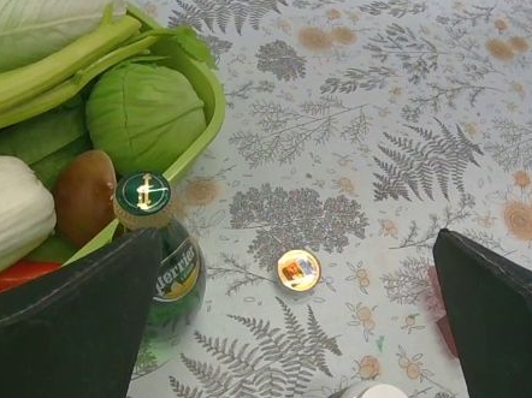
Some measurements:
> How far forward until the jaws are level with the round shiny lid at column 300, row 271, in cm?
11.9 centimetres forward.
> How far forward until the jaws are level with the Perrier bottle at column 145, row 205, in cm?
4.9 centimetres forward.
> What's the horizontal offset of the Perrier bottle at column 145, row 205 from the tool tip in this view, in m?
Should be 0.071 metres to the left.
